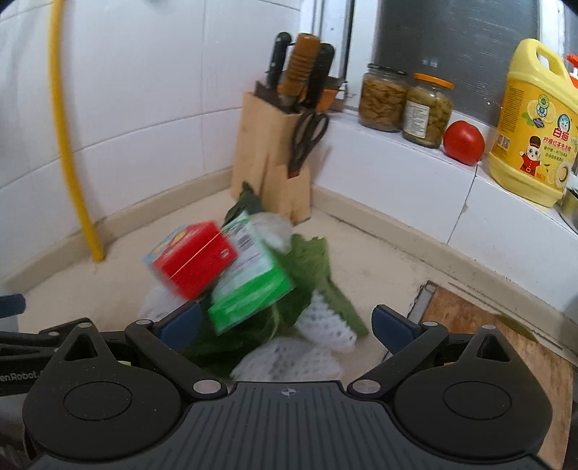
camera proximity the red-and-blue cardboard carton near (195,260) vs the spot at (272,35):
the red-and-blue cardboard carton near (195,260)
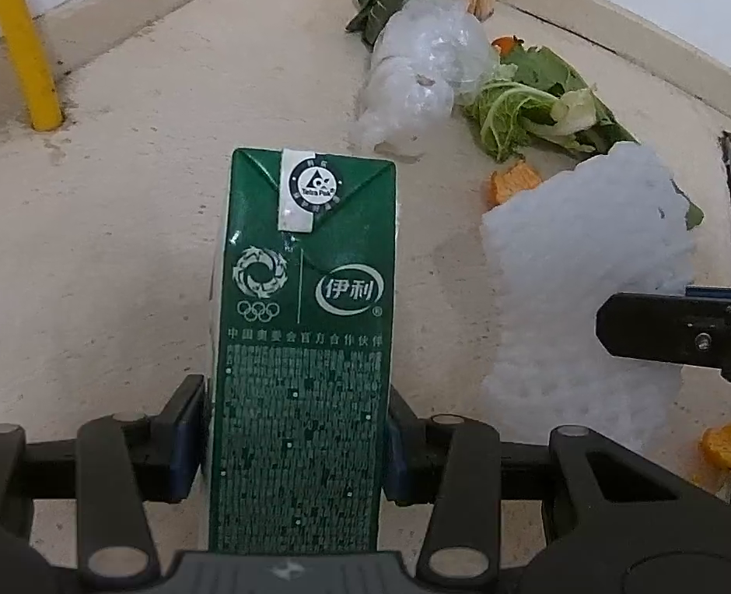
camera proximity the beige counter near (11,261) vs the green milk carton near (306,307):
the green milk carton
